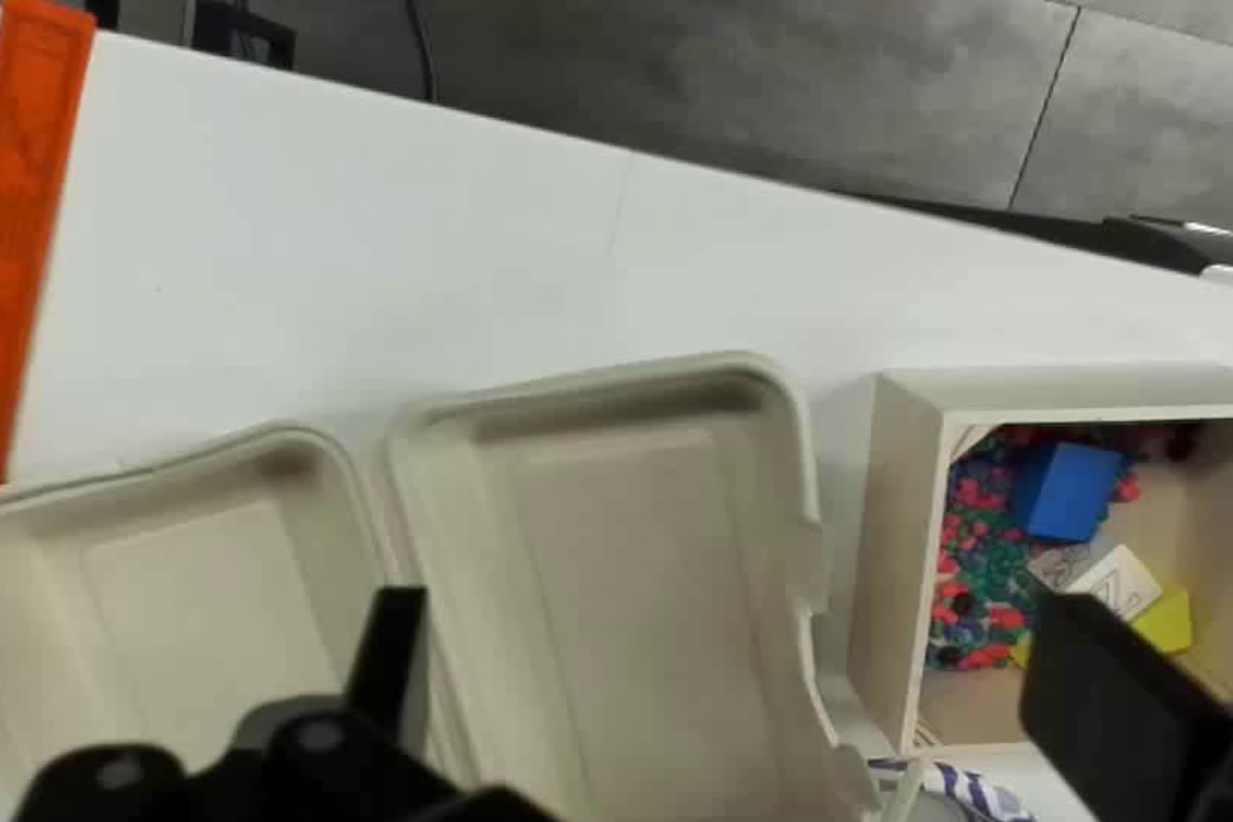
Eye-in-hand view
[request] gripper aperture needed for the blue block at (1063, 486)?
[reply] 3 cm
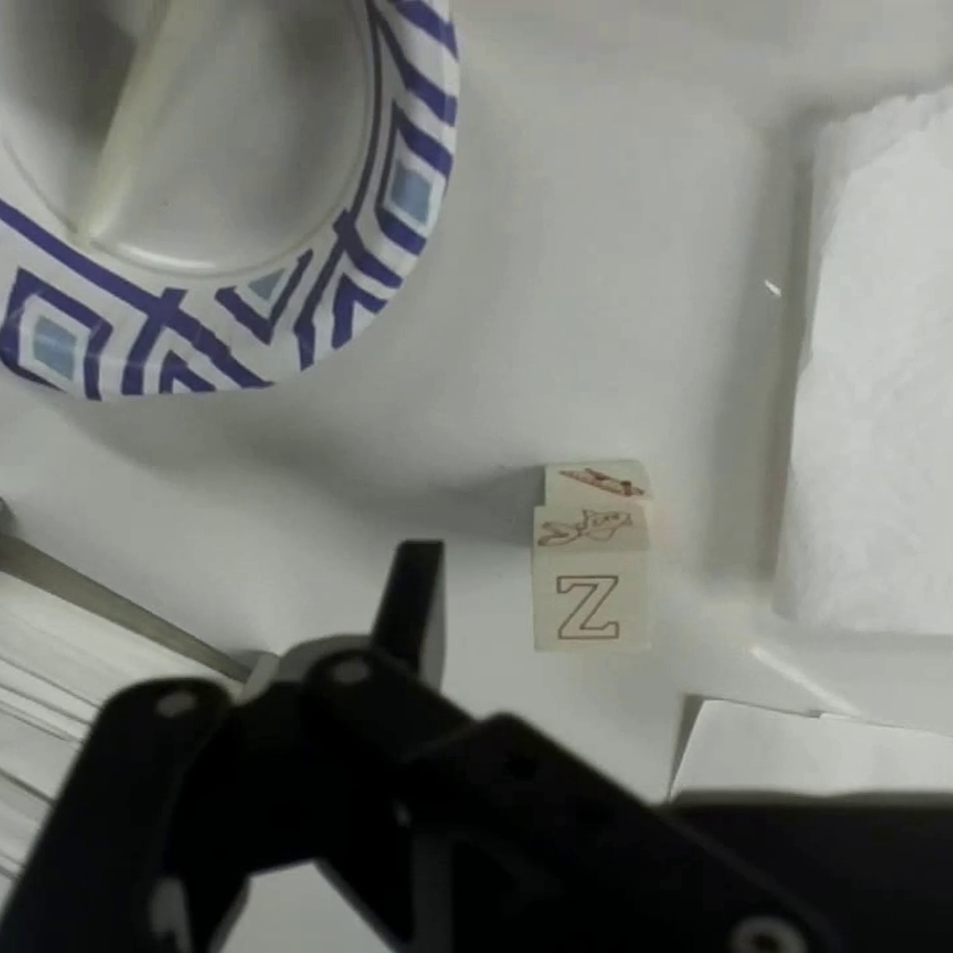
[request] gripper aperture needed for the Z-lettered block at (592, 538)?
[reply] 3 cm
